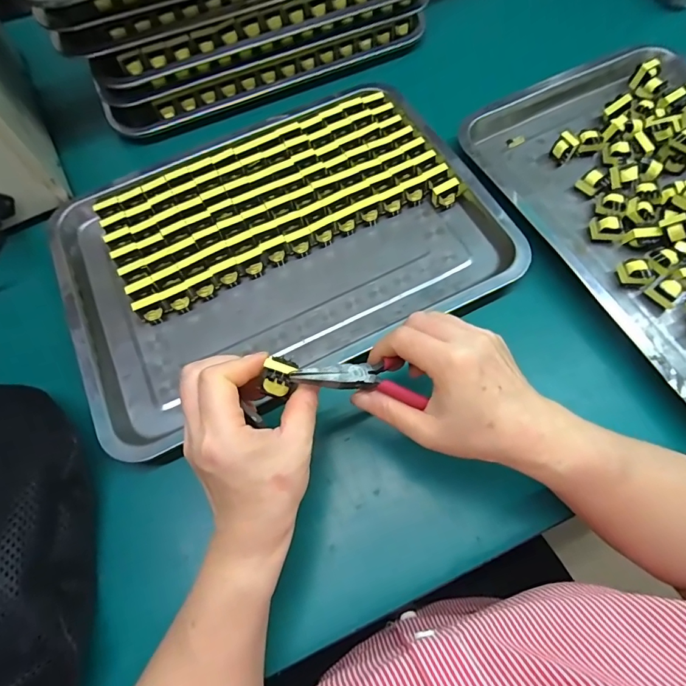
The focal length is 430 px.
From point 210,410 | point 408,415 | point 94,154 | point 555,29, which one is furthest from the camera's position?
point 555,29

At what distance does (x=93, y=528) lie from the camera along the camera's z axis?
1.061 ft

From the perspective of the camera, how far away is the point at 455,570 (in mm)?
311

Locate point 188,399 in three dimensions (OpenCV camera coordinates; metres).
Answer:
(-0.086, 0.032, 0.241)

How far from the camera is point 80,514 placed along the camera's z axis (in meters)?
0.318

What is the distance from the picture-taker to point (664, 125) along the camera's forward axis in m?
0.411

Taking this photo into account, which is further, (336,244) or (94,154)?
(94,154)

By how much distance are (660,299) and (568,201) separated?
0.416ft

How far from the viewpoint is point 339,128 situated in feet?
1.490

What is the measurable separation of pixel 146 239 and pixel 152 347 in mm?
107

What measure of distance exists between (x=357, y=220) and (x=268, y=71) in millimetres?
234

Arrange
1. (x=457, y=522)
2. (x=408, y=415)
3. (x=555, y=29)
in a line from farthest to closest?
(x=555, y=29) → (x=457, y=522) → (x=408, y=415)

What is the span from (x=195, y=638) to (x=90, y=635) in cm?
11.4

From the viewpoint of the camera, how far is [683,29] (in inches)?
20.35

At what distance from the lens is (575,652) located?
0.888 feet

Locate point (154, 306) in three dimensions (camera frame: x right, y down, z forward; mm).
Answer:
(-167, -33, 382)

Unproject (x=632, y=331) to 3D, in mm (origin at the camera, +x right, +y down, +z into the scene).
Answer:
(227, -9, 339)

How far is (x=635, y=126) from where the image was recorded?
0.432 meters

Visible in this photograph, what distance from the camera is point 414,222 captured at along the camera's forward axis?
42.3 cm

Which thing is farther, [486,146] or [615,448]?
[486,146]

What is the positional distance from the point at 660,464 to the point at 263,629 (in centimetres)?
27.2

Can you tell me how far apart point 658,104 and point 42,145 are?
629mm

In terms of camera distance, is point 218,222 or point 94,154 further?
point 94,154
